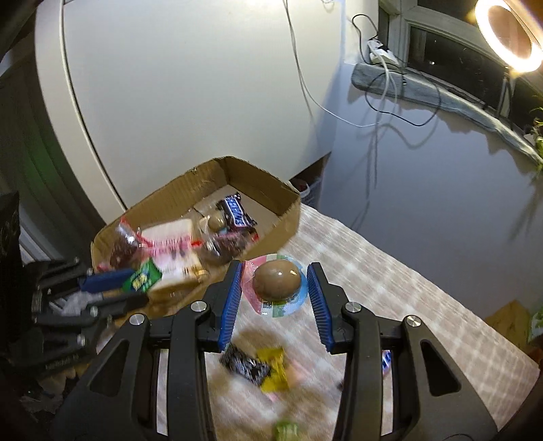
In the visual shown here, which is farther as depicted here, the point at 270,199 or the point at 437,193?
the point at 437,193

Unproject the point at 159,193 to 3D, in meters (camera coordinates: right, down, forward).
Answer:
(-0.169, -0.030, 0.277)

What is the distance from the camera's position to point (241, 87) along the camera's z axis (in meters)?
0.320

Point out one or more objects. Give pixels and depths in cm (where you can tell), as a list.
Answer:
- packed brown egg (277, 280): 10.7 cm
- box (281, 217)

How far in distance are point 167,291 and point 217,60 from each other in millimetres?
335

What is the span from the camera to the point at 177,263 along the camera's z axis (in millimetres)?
218

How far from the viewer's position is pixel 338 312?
7.4 cm

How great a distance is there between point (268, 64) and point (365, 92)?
1.052 ft

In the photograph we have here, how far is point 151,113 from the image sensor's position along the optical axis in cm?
23.2

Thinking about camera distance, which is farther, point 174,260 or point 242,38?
point 242,38

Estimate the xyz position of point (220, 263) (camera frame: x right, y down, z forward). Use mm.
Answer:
(-63, 60, 240)

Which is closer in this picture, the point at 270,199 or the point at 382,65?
the point at 270,199

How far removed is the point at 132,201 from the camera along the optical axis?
274 millimetres

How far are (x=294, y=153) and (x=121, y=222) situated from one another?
1.484 ft

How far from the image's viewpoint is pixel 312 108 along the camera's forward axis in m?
0.496

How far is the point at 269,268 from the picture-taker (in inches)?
4.37

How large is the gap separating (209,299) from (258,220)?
0.224m

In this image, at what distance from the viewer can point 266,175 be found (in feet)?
0.939
